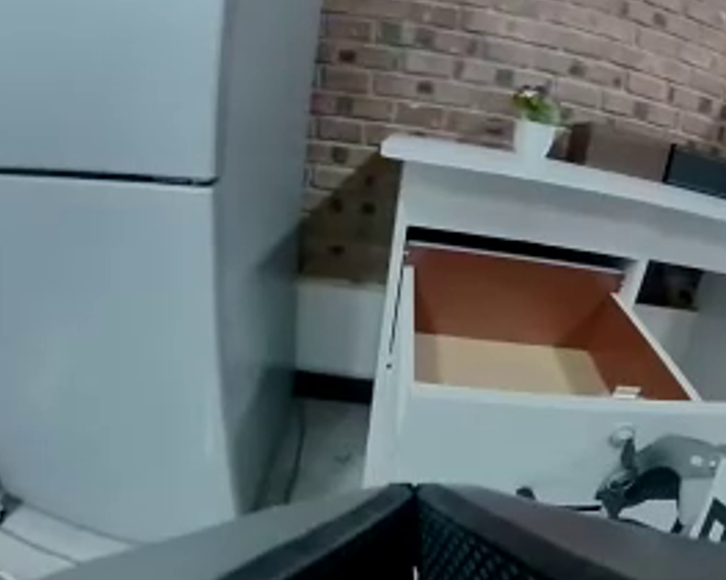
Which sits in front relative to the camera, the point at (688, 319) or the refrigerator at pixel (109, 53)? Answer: The refrigerator at pixel (109, 53) is in front.
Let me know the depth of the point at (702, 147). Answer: Its depth is about 882 millimetres.
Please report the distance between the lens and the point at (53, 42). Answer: About 370 millimetres from the camera.
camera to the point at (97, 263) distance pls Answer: Maybe 464 millimetres.
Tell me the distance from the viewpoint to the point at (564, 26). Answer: The camera is 822 millimetres from the point at (564, 26).
